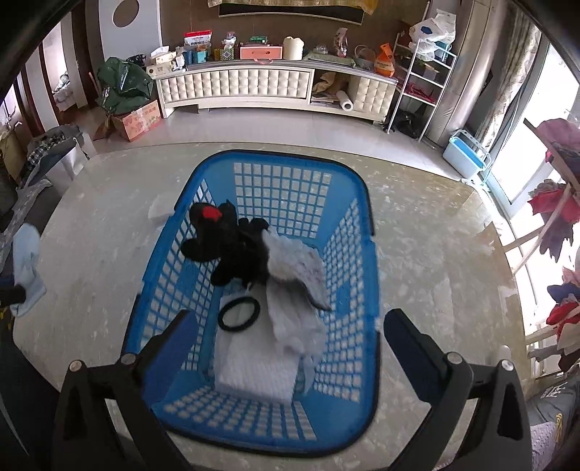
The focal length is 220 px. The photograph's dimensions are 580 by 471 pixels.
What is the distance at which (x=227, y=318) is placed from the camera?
215 millimetres

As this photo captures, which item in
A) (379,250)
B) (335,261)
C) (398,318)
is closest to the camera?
(398,318)

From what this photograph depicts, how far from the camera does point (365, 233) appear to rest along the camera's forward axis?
183mm

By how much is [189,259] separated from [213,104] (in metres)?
1.563

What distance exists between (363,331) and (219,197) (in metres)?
0.207

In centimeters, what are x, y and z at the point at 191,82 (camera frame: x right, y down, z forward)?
(-69.2, -113.2, 110.5)

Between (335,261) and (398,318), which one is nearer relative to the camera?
(398,318)

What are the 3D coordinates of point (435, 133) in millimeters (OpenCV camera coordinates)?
(1118, -880, 1299)

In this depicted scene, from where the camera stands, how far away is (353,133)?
130.4cm

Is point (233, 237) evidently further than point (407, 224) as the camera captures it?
No

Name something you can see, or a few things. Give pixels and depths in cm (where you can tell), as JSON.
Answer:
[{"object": "basket", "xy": [366, 203], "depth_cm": 19.9}, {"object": "grey-white cloth", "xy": [297, 290], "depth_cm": 22.0}, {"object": "cream tufted cabinet", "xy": [254, 85], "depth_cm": 118.0}, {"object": "black hair tie", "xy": [239, 314]}, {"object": "black plush toy", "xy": [232, 250], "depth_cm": 20.3}]

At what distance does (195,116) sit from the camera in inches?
51.51

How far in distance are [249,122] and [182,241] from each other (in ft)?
4.475

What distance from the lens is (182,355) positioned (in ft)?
0.272

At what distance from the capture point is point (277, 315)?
0.668ft

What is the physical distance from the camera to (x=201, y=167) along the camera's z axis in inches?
8.28

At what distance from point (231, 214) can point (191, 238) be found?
1.78 inches

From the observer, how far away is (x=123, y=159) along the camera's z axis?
1.367 feet
